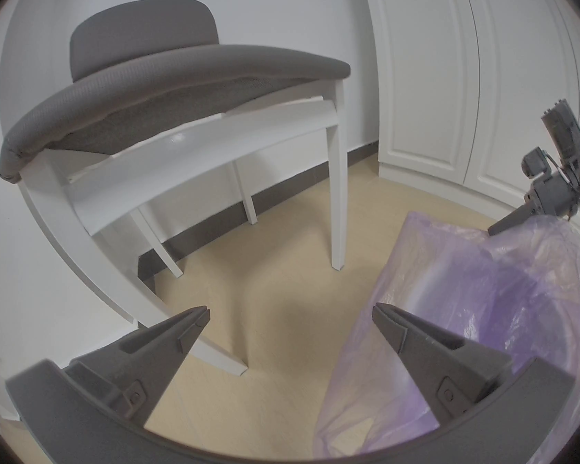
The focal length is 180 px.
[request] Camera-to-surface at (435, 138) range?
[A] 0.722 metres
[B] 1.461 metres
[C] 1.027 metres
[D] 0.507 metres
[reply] [D] 0.507 metres
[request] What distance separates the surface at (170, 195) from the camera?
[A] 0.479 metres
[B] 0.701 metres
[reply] [A] 0.479 metres
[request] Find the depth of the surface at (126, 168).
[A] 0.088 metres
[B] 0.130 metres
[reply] [A] 0.088 metres
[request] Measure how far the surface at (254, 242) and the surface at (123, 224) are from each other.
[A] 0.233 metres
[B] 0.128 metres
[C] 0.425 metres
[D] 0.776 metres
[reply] [C] 0.425 metres
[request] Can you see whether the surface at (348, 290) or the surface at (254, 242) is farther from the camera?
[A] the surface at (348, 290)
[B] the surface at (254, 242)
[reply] [B] the surface at (254, 242)
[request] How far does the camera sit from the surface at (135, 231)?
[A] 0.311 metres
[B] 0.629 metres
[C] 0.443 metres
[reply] [C] 0.443 metres
